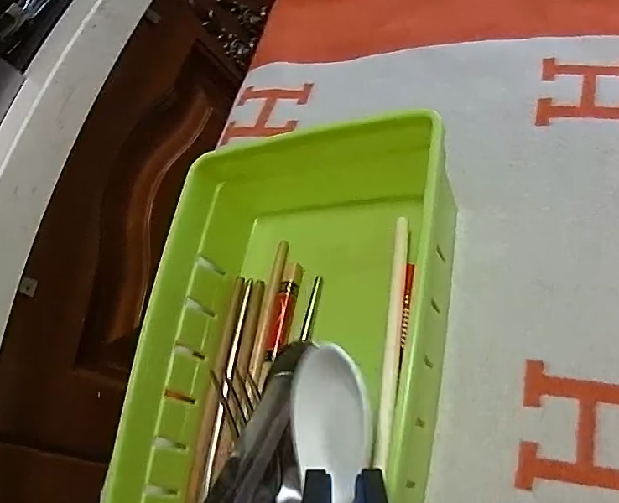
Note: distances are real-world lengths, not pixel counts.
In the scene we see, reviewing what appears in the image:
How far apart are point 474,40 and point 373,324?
0.16 meters

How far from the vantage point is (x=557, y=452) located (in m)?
0.14

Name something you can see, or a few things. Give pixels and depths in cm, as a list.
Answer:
- lime-green utensil tray [319,134]: 20.3 cm
- white ceramic spoon [331,411]: 13.3 cm

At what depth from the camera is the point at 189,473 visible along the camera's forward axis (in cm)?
20.5

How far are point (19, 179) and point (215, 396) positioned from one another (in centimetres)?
17.5

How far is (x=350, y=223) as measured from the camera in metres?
0.23

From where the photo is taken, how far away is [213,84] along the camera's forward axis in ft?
1.48

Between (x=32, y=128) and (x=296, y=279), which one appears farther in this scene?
(x=32, y=128)

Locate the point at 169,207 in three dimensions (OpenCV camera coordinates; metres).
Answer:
(-0.111, -0.037, 0.398)

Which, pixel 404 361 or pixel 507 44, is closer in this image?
pixel 404 361

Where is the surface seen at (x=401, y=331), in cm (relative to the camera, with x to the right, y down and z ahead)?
(3.4, 2.9, 18.6)

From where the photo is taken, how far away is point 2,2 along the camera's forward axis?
485 millimetres

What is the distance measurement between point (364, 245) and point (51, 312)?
20.5 cm

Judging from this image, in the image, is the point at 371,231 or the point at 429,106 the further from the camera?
the point at 429,106

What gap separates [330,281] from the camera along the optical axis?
8.67 inches

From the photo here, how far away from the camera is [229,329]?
23.1cm

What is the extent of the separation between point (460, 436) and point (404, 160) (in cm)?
10.8

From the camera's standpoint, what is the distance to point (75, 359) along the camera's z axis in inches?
12.10
